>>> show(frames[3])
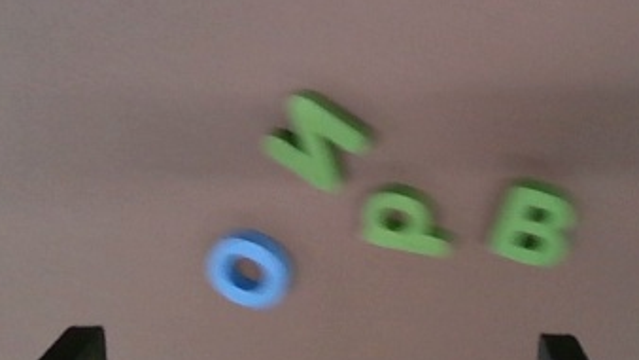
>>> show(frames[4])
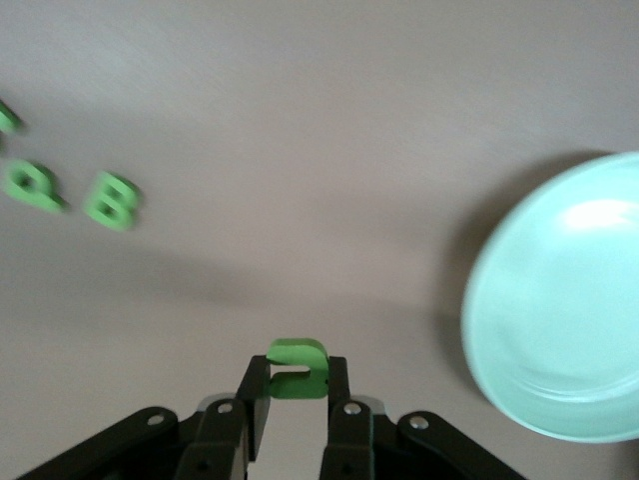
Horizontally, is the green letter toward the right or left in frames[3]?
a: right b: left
a
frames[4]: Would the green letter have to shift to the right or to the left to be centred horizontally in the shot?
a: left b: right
b
